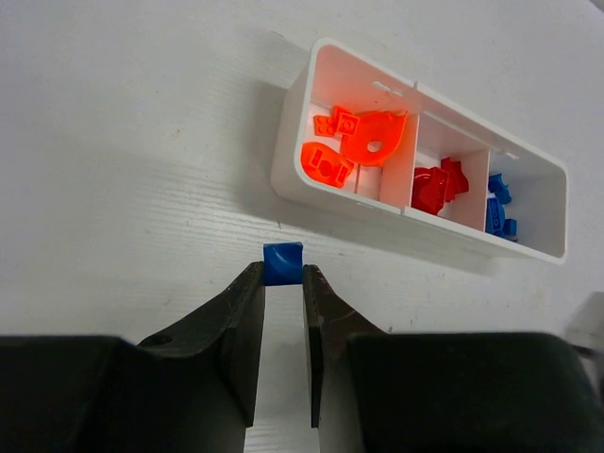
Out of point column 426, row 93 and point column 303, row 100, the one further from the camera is point column 426, row 93.
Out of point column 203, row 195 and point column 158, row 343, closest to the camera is point column 158, row 343.
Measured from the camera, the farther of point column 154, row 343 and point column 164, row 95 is point column 164, row 95.
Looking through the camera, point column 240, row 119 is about 26.2 cm away.
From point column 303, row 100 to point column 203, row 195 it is 9.0 cm.
